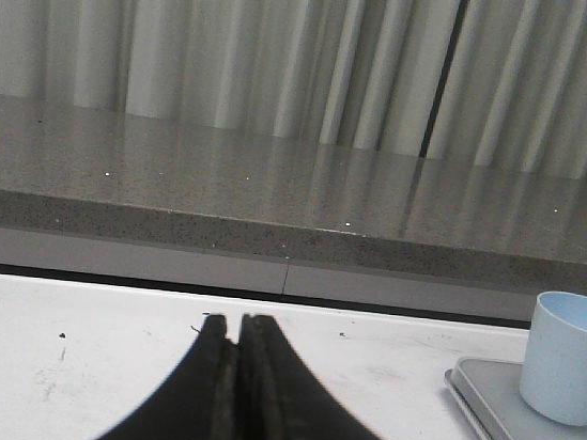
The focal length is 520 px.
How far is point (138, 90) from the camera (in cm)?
107.3
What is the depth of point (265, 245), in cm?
58.3
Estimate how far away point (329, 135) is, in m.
1.089
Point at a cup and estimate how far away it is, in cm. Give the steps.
Pixel: (555, 367)
Edges: (553, 292), (553, 419)
Size in the image = 419 - 292 = 127 px
Physical size ≈ 9.8 cm
Distance = focal length × physical size / size in the image = 520 × 9.8 / 127 = 40.1 cm
